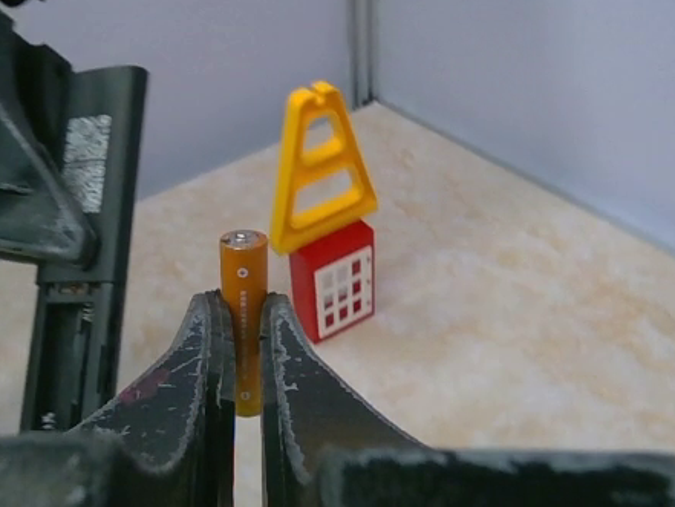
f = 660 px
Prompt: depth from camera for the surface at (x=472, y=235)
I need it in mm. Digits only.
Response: 681

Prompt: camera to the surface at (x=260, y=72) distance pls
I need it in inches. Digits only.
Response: 33.1

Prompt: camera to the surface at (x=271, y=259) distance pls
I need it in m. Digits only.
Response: 0.663

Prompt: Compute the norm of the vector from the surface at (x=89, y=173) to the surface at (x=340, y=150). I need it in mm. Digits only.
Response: 269

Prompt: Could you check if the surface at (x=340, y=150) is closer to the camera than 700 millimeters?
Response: yes

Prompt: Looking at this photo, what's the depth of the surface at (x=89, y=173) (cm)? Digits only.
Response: 24.6

